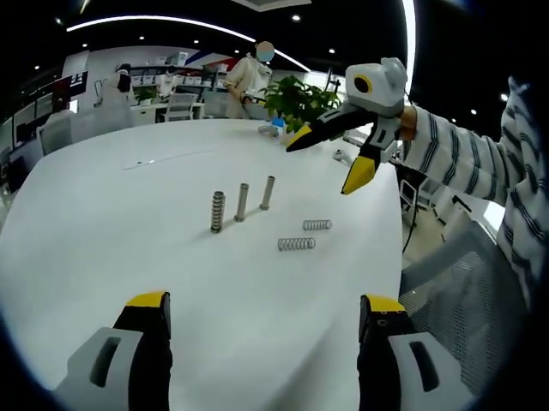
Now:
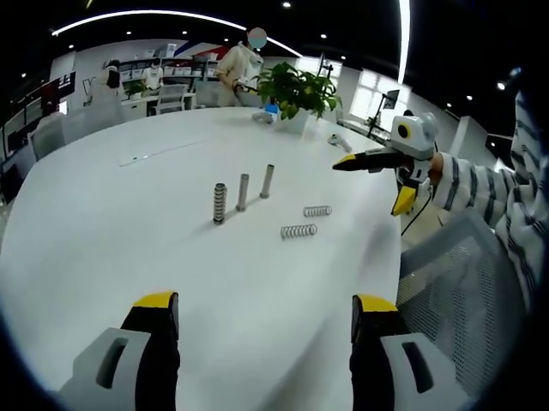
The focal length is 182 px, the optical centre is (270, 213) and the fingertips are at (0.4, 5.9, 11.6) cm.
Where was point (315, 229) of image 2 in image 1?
[313, 243]
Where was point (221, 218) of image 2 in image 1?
[219, 227]
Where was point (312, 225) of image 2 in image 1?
[311, 239]
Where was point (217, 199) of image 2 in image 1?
[215, 207]
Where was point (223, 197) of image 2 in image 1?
[221, 205]
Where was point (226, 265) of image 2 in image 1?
[220, 273]
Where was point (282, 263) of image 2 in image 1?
[278, 274]
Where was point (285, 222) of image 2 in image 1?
[283, 234]
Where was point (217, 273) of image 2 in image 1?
[212, 280]
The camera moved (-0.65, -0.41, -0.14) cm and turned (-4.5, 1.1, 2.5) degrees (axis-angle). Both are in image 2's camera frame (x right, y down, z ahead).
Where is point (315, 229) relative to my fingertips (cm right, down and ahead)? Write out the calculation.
Match in image 1: (313, 243)
Lens distortion: small
Corrected for the turn = (313, 243) rotated by (4.5, -1.1, -2.5) degrees = (310, 227)
Disparity in x = 310 - 315 = -5 px, too small to triangulate
Depth by eye ~ 26.4 cm
Right of the camera ~ 6.7 cm
Down from the camera ~ 2.4 cm
Offset = (right, down, depth) - fingertips = (6.7, 2.4, 26.4) - (0.4, 5.9, 11.6) = (6.3, -3.5, 14.8) cm
Between the fingers? no
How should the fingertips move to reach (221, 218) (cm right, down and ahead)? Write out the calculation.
Match in image 1: (219, 227)
Lens distortion: small
Corrected for the turn = (219, 227) rotated by (4.5, -1.1, -2.5) degrees = (216, 215)
Disparity in x = 216 - 221 = -5 px, too small to triangulate
Depth by eye ~ 23.8 cm
Right of the camera ~ -6.5 cm
Down from the camera ~ 0.8 cm
Offset = (right, down, depth) - fingertips = (-6.5, 0.8, 23.8) - (0.4, 5.9, 11.6) = (-6.9, -5.1, 12.2) cm
Between the fingers? no
